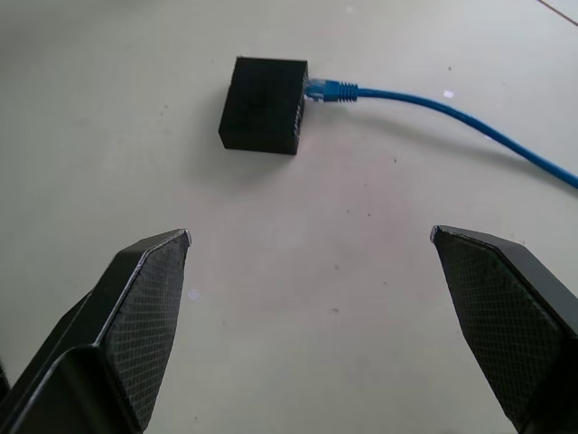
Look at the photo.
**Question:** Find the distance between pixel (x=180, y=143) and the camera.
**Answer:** Roughly 219 mm

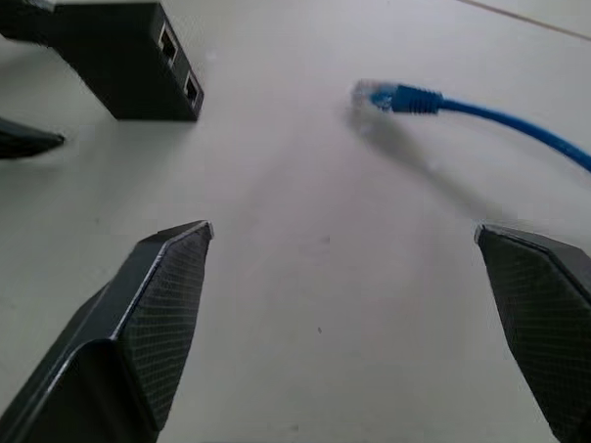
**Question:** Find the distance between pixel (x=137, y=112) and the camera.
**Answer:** Roughly 189 mm

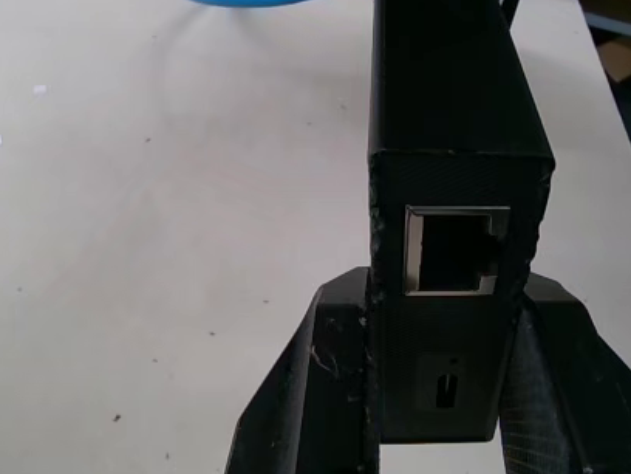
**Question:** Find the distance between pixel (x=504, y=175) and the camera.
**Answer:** Roughly 70 mm

